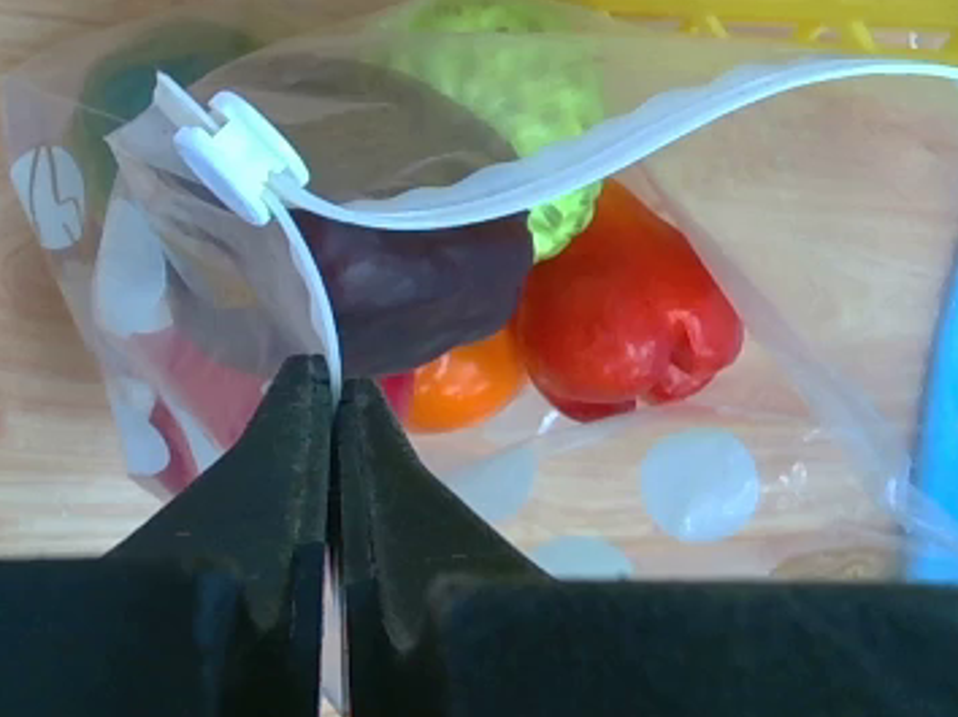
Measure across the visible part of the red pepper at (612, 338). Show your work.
Real span ≈ 5.9 cm
Edges: (555, 407), (689, 247)
Span in pixels = sqrt((689 - 555)^2 + (407 - 247)^2) = 209 px
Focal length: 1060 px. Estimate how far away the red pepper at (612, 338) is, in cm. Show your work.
Depth = focal length * real span / span in pixels = 1060 * 5.9 / 209 = 29.9 cm
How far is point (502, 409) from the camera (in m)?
0.325
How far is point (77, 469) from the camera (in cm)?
35.1
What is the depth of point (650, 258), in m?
0.294
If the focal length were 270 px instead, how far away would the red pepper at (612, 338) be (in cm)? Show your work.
Depth = focal length * real span / span in pixels = 270 * 5.9 / 209 = 7.6 cm
